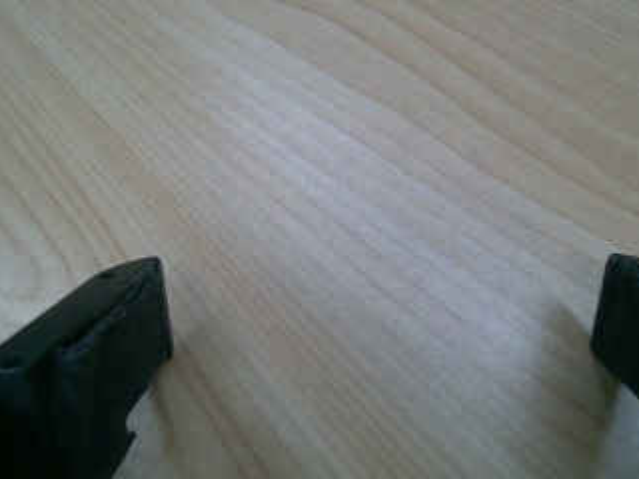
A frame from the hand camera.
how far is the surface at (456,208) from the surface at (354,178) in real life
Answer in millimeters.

28 mm

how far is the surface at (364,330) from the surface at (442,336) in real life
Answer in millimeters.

17 mm

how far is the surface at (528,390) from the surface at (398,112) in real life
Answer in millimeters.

80 mm

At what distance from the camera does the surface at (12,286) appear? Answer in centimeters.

10.5 cm

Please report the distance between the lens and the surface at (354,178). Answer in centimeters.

11.5 cm

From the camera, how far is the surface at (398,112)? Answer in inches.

4.9 in

